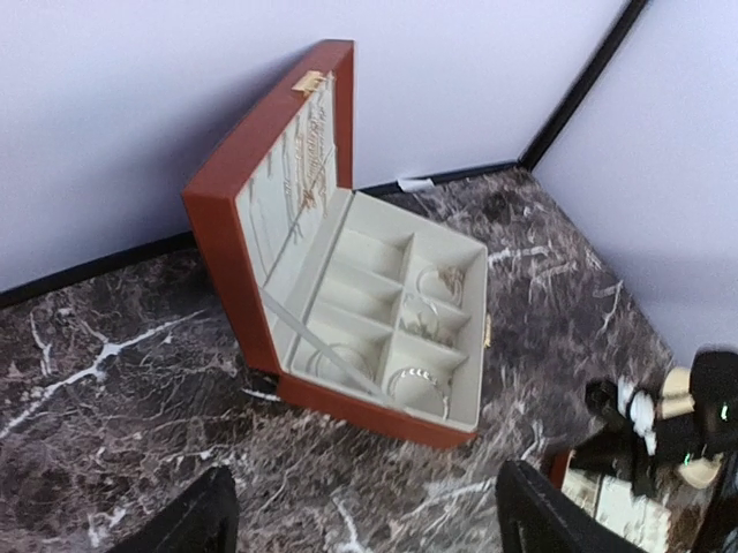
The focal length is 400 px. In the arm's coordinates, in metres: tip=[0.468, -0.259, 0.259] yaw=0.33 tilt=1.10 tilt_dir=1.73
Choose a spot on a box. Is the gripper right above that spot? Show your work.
Box: at (354, 298)
Where the gripper would land: (275, 519)
Error right in the image ≈ 0.064 m
Error up in the image ≈ 0.225 m
Image right, in the arm's axes = (cos(yaw), sin(yaw)) = (cos(0.33), sin(0.33)) = (0.946, 0.324)
Image up, in the arm's axes = (-sin(yaw), cos(yaw)) = (-0.324, 0.946)
Move = error right × image right + error up × image up = 0.064 × (0.946, 0.324) + 0.225 × (-0.324, 0.946) = (-0.012, 0.234) m
Goal = tip + move = (0.468, -0.259) + (-0.012, 0.234) = (0.456, -0.025) m
Length of the move = √((-0.012)² + 0.234²) = 0.234 m
Lined up (within 0.02 m)? 0.234 ≥ 0.02, so no
